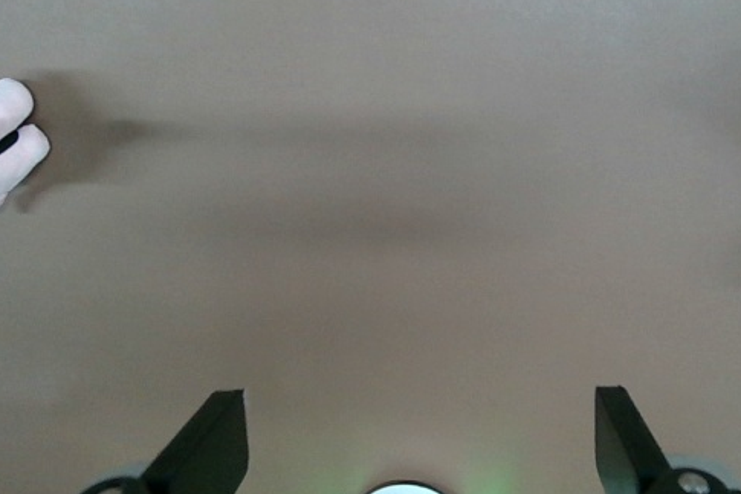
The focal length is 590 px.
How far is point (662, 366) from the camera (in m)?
0.69
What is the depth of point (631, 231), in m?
0.65
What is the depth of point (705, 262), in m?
0.65
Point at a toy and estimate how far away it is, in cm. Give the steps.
Location: (6, 152)
Endpoints: (9, 80), (9, 191)
Apparent size = 191 - 80 = 111 px
Actual size ≈ 11.8 cm
Depth = focal length * actual size / apparent size = 590 * 11.8 / 111 = 62.7 cm
